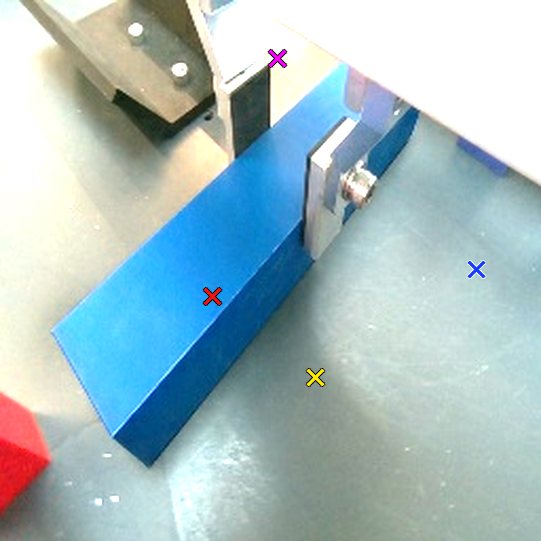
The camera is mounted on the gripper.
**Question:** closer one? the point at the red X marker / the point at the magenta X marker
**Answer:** The point at the red X marker.

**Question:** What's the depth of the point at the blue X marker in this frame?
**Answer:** 16.8 cm.

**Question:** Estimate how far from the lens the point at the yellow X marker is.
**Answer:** 14.3 cm.

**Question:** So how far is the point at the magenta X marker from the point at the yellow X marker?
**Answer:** 18.0 cm.

